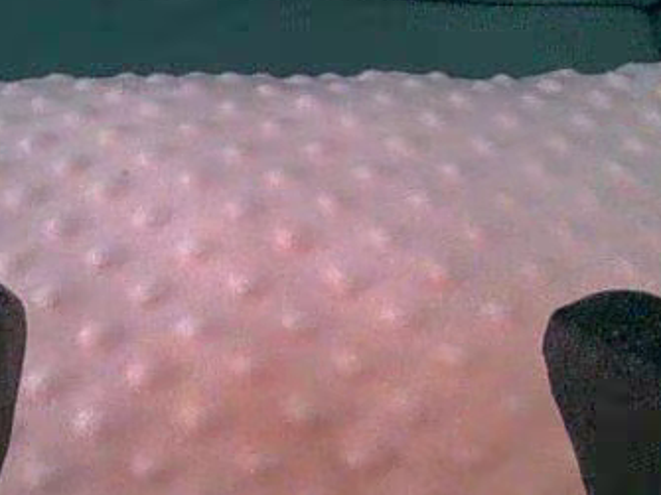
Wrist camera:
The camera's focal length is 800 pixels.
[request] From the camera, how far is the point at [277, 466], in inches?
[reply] 7.4
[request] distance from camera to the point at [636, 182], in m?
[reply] 0.260
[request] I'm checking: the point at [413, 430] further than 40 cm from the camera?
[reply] Nope.
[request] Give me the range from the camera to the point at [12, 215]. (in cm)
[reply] 20.5
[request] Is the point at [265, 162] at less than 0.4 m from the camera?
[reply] Yep.
